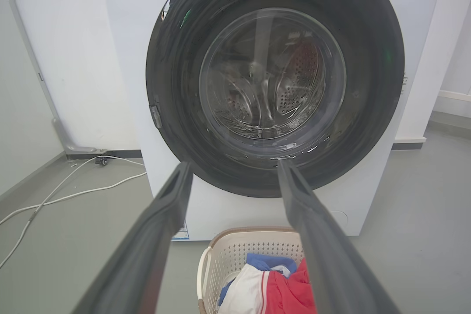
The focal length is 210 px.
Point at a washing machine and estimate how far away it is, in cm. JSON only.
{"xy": [265, 80], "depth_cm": 47.6}
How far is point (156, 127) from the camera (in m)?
0.444
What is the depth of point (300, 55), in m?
0.441
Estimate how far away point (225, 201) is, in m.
0.585
